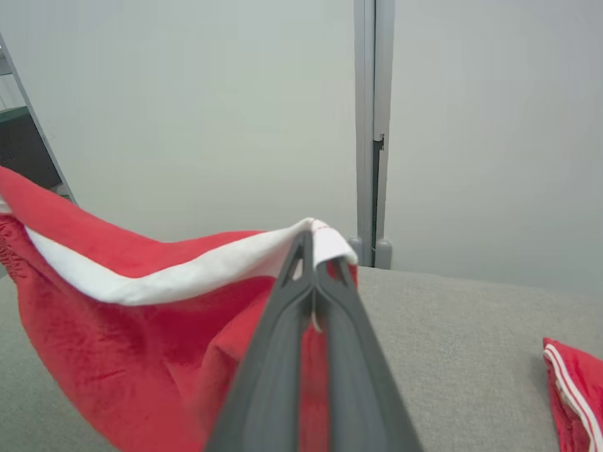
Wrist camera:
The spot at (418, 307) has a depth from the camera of 39.5 cm.
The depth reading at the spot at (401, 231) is 72.5 cm.
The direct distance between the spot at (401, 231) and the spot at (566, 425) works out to 50.7 cm.
